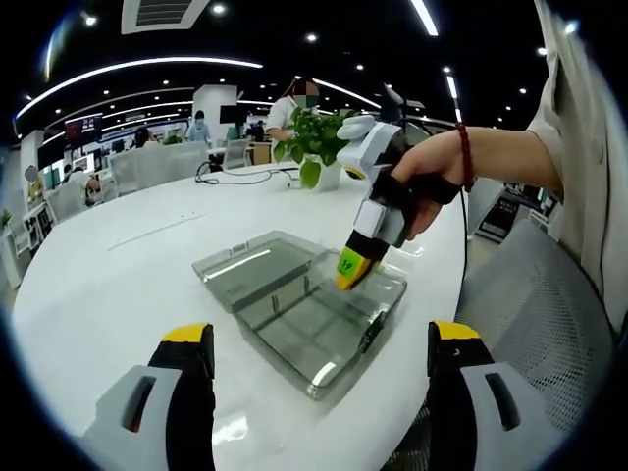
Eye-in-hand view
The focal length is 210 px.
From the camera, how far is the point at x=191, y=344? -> roughly 2.6 inches
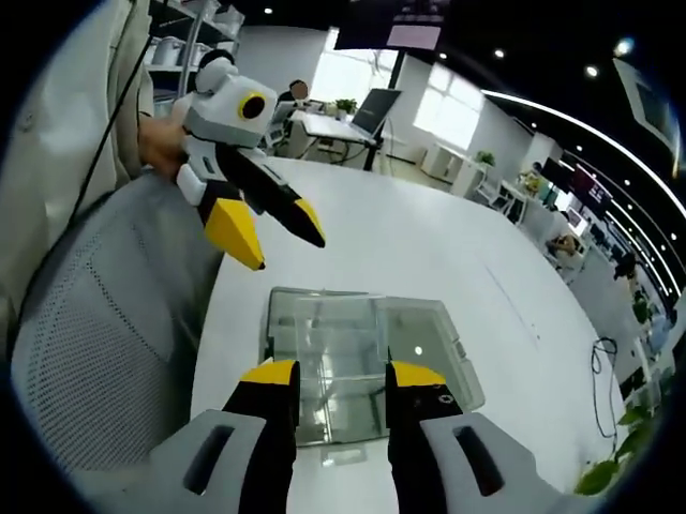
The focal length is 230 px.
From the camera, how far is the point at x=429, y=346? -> roughly 9.8 inches
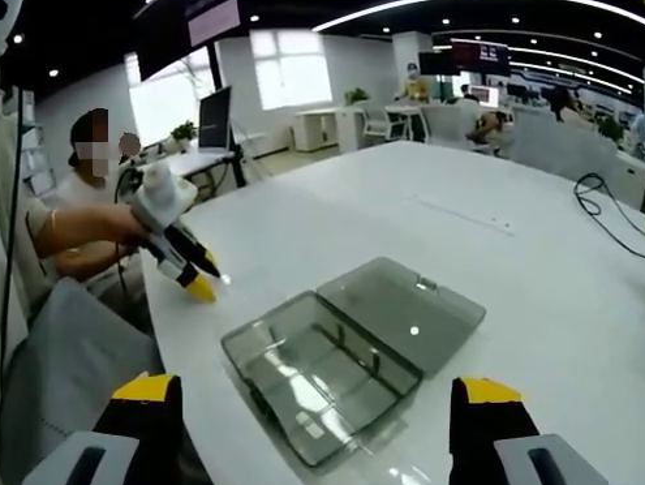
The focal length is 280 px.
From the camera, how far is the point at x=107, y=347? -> roughly 9.2 inches
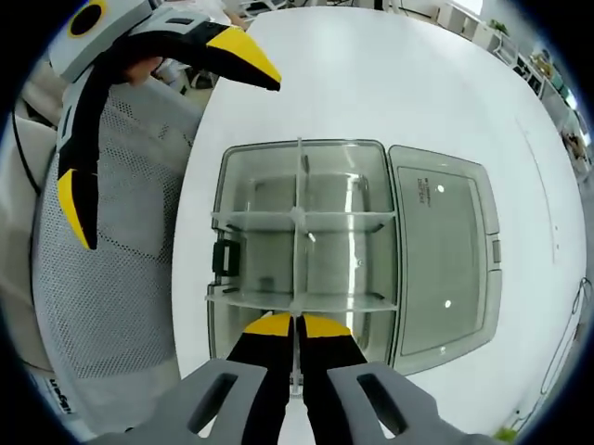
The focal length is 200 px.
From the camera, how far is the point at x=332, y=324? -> roughly 3.5 inches
